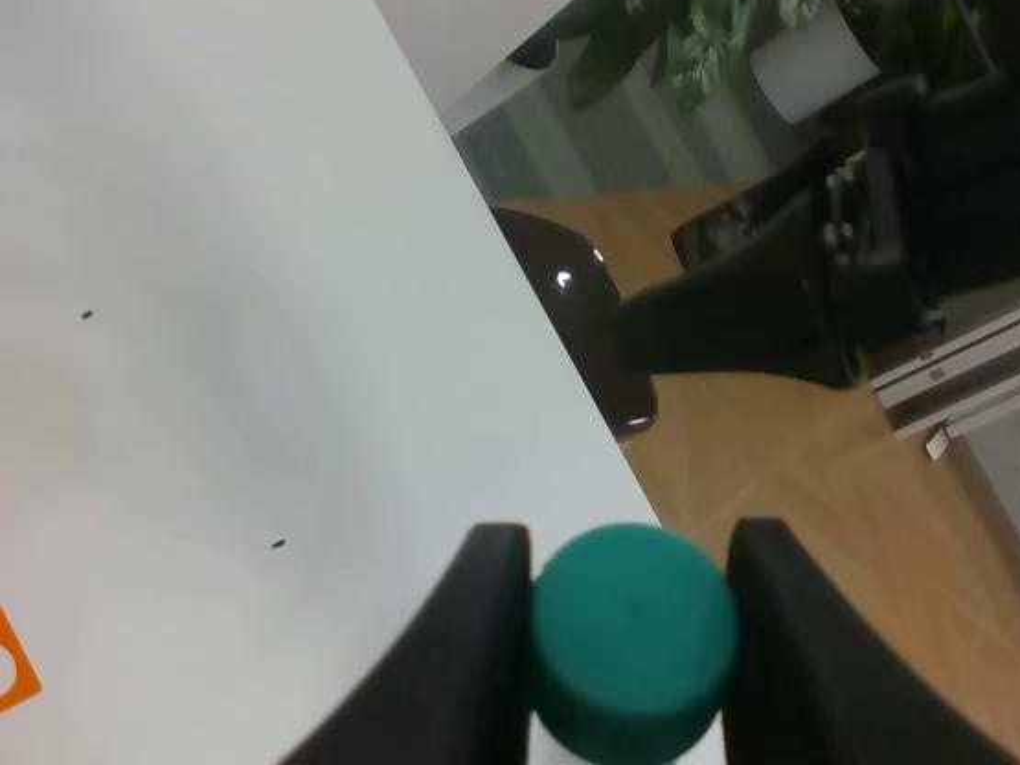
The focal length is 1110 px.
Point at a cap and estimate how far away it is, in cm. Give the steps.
Pixel: (634, 627)
Edges: (533, 644), (737, 644)
Size in the image = 737 - 533 = 204 px
True size ≈ 2.0 cm
Distance from the camera = focal length · true size / size in the image = 1110 · 2.0 / 204 = 10.9 cm
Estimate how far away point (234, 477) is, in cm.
44.6
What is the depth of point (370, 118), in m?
0.631
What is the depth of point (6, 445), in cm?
38.1
